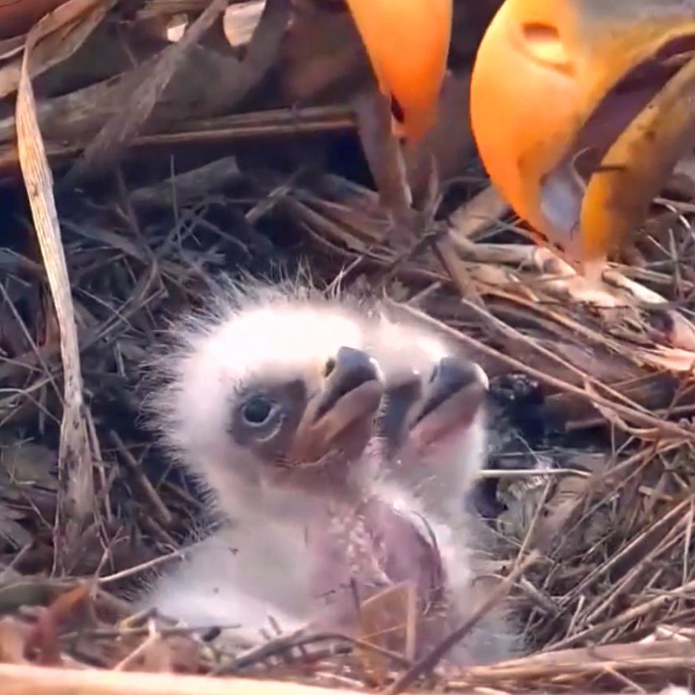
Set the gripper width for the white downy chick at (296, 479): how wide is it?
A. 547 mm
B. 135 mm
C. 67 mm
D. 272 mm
C
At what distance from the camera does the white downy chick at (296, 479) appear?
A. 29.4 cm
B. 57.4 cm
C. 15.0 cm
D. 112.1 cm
B
